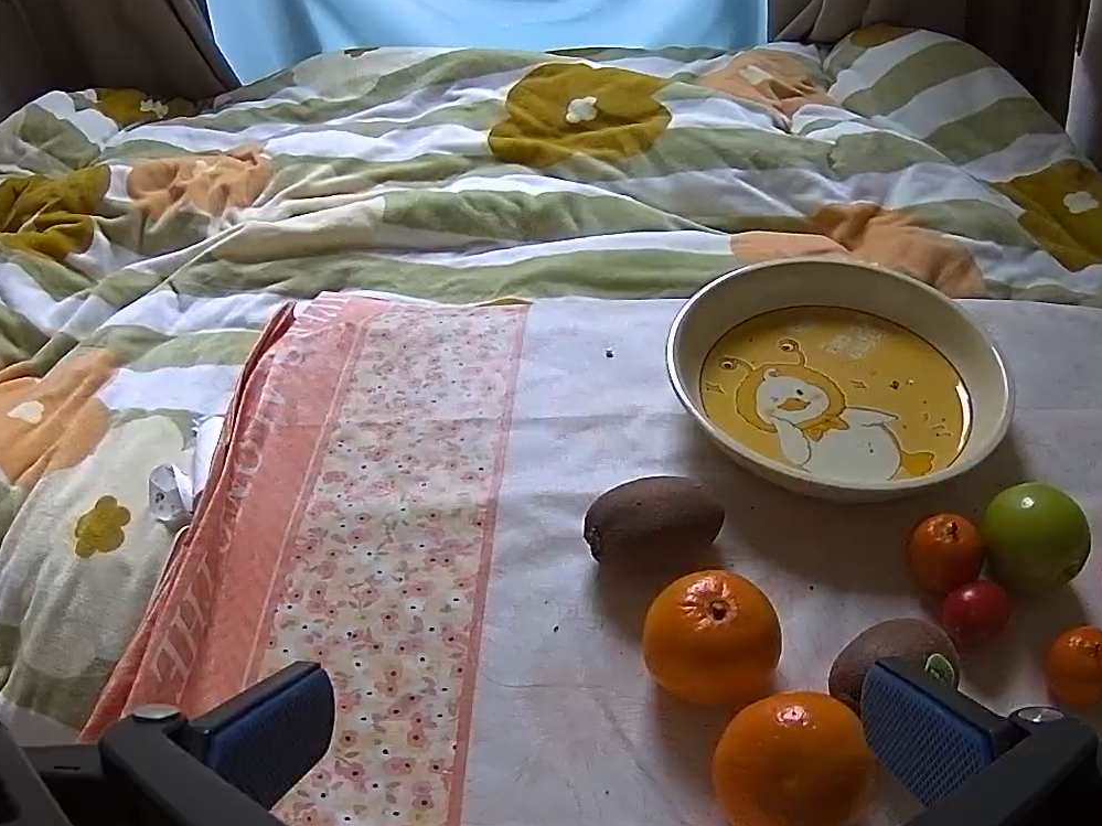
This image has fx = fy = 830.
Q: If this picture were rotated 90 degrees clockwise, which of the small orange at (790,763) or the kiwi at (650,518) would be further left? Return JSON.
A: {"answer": "the small orange"}
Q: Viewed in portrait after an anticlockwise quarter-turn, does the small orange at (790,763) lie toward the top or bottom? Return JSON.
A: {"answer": "top"}
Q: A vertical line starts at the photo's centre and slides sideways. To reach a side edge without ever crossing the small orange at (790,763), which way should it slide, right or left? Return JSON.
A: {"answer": "left"}
